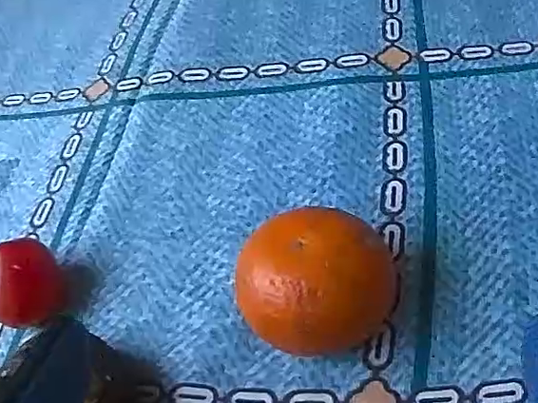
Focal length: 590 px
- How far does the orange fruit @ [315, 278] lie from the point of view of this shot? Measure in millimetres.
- 134 mm
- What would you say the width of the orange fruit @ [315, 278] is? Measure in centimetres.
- 4.0 cm
